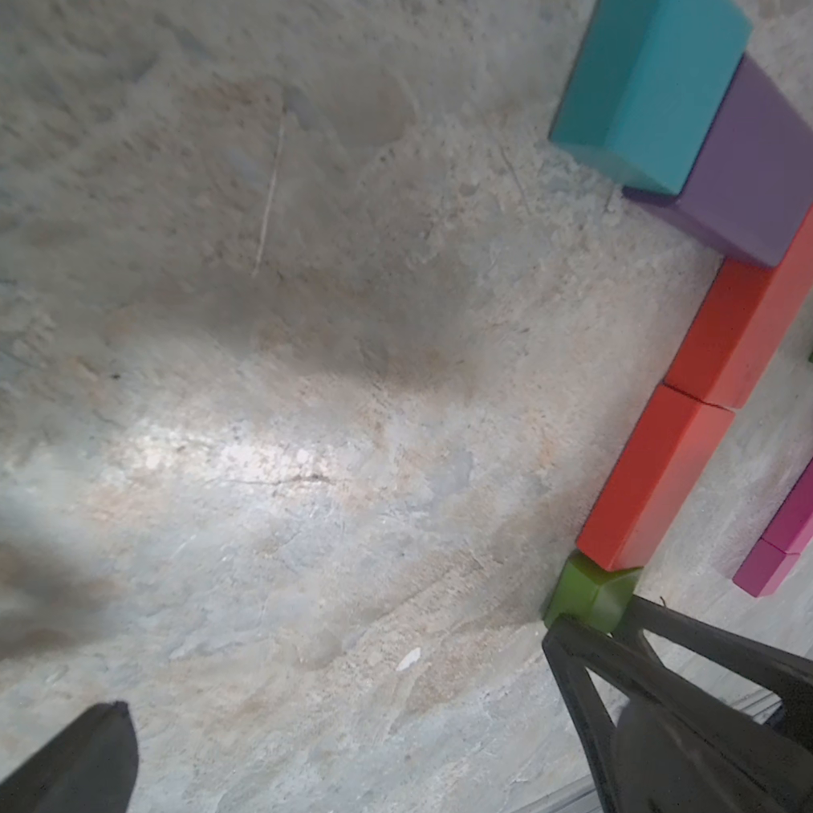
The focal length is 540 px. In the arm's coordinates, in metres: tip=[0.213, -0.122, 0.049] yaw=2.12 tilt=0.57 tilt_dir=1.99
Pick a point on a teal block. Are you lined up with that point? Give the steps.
Teal block: pixel (668, 31)
Spot straight below the gripper: (290, 576)
Offset right in the picture ~ 0.073 m
Offset up in the picture ~ 0.097 m
Picture right, in the arm's axes = (cos(yaw), sin(yaw)) = (cos(2.12), sin(2.12)) = (-0.522, 0.853)
Picture up, in the arm's axes = (-sin(yaw), cos(yaw)) = (-0.853, -0.522)
Move = offset right * picture right + offset up * picture up = 0.073 * (-0.522, 0.853) + 0.097 * (-0.853, -0.522) = (-0.121, 0.012) m
Target = tip + move = (0.213, -0.122) + (-0.121, 0.012) = (0.092, -0.110) m
Distance to move = sqrt((-0.121)**2 + 0.012**2) = 0.122 m
Lined up (within 0.02 m)? 0.122 >= 0.02, so no
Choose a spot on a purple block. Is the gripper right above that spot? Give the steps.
Purple block: pixel (760, 168)
Spot straight below the gripper: (290, 576)
Offset right in the picture ~ 0.117 m
Offset up in the picture ~ 0.074 m
Picture right, in the arm's axes = (cos(yaw), sin(yaw)) = (cos(2.12), sin(2.12)) = (-0.522, 0.853)
Picture up, in the arm's axes = (-sin(yaw), cos(yaw)) = (-0.853, -0.522)
Move = offset right * picture right + offset up * picture up = 0.117 * (-0.522, 0.853) + 0.074 * (-0.853, -0.522) = (-0.124, 0.061) m
Target = tip + move = (0.213, -0.122) + (-0.124, 0.061) = (0.089, -0.061) m
Distance to move = sqrt((-0.124)**2 + 0.061**2) = 0.138 m
Lined up (within 0.02 m)? 0.138 >= 0.02, so no
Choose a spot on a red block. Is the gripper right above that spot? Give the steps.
Red block: pixel (680, 429)
Spot straight below the gripper: (290, 576)
Offset right in the picture ~ 0.125 m
Offset up in the picture ~ 0.002 m
Picture right, in the arm's axes = (cos(yaw), sin(yaw)) = (cos(2.12), sin(2.12)) = (-0.522, 0.853)
Picture up, in the arm's axes = (-sin(yaw), cos(yaw)) = (-0.853, -0.522)
Move = offset right * picture right + offset up * picture up = 0.125 * (-0.522, 0.853) + 0.002 * (-0.853, -0.522) = (-0.067, 0.106) m
Target = tip + move = (0.213, -0.122) + (-0.067, 0.106) = (0.146, -0.016) m
Distance to move = sqrt((-0.067)**2 + 0.106**2) = 0.125 m
Lined up (within 0.02 m)? 0.125 >= 0.02, so no
